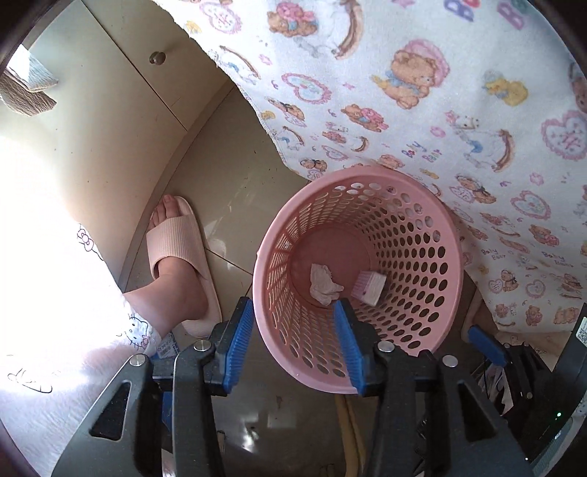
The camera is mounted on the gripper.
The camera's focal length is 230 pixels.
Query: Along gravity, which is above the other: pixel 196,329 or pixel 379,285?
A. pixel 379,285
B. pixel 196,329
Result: A. pixel 379,285
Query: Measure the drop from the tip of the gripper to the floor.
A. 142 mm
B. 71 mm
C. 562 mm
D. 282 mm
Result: D. 282 mm
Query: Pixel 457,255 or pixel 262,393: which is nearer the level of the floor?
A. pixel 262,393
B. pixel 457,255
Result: A. pixel 262,393
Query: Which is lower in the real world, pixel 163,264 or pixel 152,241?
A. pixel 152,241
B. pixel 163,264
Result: A. pixel 152,241
